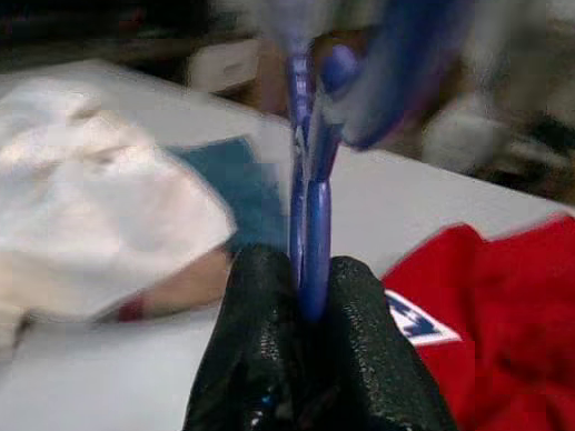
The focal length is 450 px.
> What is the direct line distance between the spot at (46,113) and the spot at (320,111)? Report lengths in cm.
Approx. 39.6 cm.
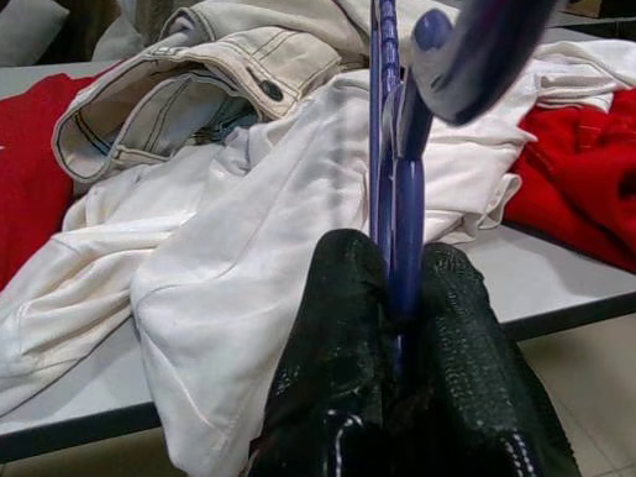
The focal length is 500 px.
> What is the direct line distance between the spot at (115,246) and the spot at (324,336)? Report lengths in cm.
Approx. 21.5 cm.
